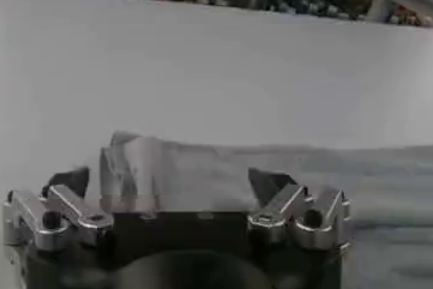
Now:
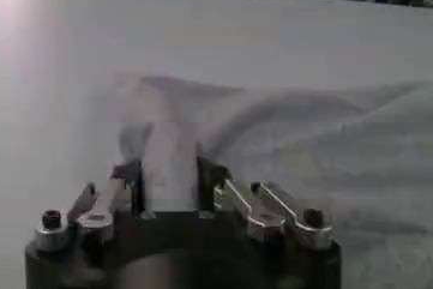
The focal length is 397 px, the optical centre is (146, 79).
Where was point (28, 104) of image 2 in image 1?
out of view
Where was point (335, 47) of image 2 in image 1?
[184, 46]
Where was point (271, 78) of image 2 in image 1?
[102, 72]
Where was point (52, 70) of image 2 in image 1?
out of view
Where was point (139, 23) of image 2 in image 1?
out of view
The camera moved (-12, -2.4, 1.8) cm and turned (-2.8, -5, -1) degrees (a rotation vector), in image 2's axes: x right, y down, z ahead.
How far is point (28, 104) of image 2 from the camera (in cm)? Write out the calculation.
Same point in image 1: out of view, so can't triangulate
Estimated depth ≈ 28.0 cm
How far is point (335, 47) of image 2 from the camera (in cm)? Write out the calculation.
Same point in image 1: (184, 46)
Lens distortion: small
Without the rotation = (184, 46) rotated by (2.8, 5, 1) degrees = (220, 27)
Parallax in x = 220 − 335 = -115 px
Pixels from centre = 220 − 146 = 74 px
Depth = (focal length × move right − pixels from centre × move ahead) ÷ parallax = (397 × (-12) − 74 × 1.8) ÷ (-115) = (-4764 − 133.2) ÷ (-115) = -4897.2 ÷ (-115) = 42.6 cm
